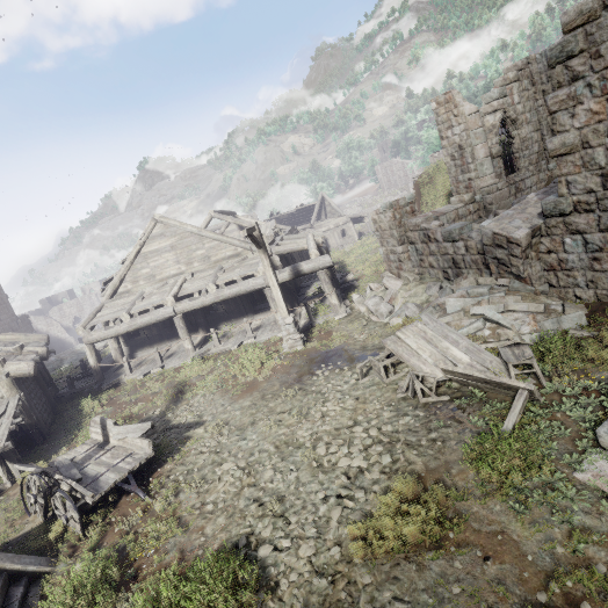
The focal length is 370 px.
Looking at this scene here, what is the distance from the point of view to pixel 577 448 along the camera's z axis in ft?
19.4

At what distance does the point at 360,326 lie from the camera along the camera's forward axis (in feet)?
45.5

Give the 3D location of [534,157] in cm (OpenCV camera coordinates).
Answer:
(1093, -703, 1760)

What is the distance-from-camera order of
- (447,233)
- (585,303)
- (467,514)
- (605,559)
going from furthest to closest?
(447,233) > (585,303) > (467,514) > (605,559)

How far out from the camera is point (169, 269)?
59.3 ft

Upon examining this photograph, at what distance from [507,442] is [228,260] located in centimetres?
1430

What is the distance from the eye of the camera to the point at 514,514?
5.33 metres

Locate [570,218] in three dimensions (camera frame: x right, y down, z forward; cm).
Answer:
(638, -207, 898)

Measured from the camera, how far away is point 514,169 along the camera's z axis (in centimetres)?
1761

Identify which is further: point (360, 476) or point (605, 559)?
point (360, 476)

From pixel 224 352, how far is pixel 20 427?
25.2ft

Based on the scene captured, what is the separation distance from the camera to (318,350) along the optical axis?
42.5 ft

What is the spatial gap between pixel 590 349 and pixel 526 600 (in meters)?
5.34

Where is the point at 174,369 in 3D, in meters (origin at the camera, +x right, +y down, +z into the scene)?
(-5.66, 2.81, 16.20)

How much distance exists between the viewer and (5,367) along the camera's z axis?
1287cm

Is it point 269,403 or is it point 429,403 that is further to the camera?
point 269,403

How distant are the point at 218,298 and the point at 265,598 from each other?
38.8 ft

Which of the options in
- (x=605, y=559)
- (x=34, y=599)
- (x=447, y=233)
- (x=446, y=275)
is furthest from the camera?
(x=446, y=275)

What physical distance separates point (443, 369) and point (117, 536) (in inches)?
285

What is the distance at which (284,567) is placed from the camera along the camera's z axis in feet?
18.5

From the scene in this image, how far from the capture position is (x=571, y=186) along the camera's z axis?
8.66 m

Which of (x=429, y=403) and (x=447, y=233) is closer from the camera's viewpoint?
(x=429, y=403)

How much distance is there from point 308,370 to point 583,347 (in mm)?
6936
